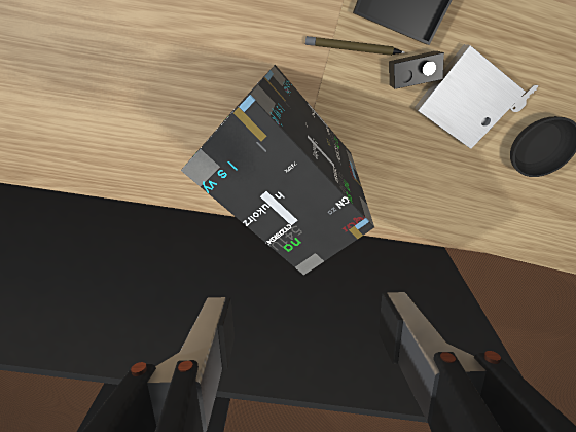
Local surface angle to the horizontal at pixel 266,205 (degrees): 0
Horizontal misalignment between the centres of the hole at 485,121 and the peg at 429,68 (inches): 5.0
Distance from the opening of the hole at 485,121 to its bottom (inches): 0.4
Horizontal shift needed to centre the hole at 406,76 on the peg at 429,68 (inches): 1.0
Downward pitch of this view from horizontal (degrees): 59
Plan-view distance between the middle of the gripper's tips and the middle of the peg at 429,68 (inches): 6.6
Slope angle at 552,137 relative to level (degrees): 0
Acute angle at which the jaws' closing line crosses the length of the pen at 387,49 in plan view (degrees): 6
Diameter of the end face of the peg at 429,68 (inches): 0.6
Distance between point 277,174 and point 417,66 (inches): 10.5
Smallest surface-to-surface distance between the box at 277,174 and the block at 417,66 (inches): 4.0
